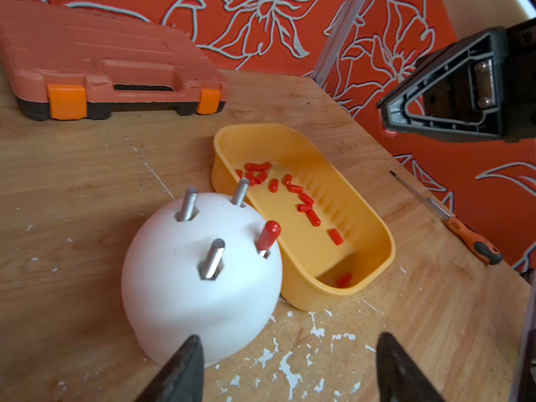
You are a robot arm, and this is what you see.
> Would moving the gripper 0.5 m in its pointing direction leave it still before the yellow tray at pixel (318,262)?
no
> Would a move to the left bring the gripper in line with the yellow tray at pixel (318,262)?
no
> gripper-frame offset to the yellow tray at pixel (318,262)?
right by 0.038 m, down by 0.151 m and forward by 0.218 m
